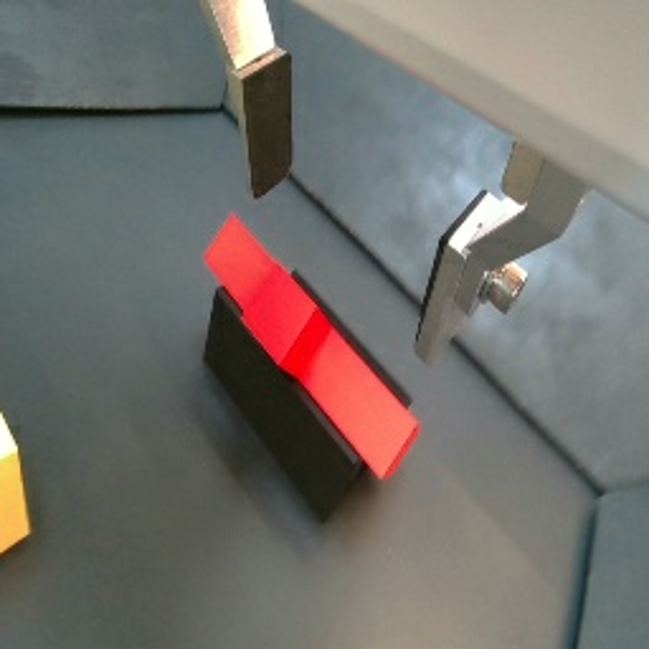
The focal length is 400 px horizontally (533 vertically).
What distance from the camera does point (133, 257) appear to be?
317 millimetres

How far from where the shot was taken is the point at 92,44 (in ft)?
1.351

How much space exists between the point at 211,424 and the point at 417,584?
14.7 centimetres

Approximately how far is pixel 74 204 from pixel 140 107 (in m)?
0.166

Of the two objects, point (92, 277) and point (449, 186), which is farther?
point (449, 186)

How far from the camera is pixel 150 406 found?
0.244 m

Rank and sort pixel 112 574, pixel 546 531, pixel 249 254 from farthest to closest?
pixel 546 531
pixel 249 254
pixel 112 574

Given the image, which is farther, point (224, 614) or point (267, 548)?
point (267, 548)

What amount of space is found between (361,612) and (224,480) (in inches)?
3.74

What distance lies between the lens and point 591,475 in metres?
0.356

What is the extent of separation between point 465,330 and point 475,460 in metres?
0.118

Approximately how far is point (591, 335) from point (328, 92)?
1.203ft

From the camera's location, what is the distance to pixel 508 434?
1.172 feet

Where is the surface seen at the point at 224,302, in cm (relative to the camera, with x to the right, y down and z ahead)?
(-5.8, -1.1, 24.9)

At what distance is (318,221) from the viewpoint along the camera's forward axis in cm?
46.3

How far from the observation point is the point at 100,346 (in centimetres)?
25.7

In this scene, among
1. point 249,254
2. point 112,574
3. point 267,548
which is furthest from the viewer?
point 249,254

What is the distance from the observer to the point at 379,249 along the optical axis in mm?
447

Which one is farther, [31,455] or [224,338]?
[224,338]

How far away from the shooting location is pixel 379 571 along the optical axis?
235 mm

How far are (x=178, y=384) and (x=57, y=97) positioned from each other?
28.6 cm

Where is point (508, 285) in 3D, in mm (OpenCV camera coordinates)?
(62, -10, 128)

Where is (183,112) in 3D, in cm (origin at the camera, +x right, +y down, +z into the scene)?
(-17.0, -20.5, 50.3)
